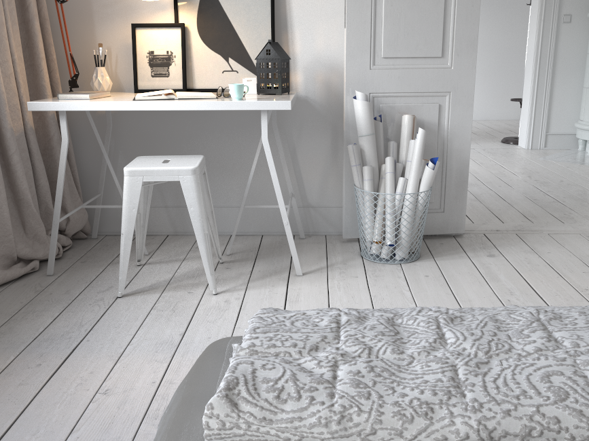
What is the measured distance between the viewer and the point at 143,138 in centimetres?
322

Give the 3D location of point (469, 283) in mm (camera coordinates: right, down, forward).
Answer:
(758, 275, 2588)

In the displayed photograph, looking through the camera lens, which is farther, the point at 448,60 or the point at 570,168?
the point at 570,168

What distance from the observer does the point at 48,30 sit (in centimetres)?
298

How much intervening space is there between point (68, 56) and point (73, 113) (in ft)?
0.95

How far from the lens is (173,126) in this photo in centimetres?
319

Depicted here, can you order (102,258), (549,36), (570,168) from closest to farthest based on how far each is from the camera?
(102,258), (570,168), (549,36)

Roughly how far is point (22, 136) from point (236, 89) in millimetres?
1016

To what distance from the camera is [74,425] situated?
5.36 ft

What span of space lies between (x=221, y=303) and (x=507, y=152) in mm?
4421

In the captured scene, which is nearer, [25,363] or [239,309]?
[25,363]

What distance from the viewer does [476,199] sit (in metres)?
4.06

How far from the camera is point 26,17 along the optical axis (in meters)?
2.81

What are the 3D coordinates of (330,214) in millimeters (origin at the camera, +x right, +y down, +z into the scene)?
(197, -31, 3289)

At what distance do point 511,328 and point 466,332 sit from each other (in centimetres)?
7

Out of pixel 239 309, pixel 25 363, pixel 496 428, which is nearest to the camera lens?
pixel 496 428

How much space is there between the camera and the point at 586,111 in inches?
225

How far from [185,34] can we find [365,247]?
4.59ft

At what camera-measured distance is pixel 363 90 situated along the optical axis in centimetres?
296

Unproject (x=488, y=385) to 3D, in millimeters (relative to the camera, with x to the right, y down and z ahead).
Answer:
(219, 187, 677)

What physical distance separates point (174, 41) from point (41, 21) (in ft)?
2.14

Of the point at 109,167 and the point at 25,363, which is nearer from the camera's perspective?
the point at 25,363

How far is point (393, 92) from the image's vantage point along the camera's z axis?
298 cm
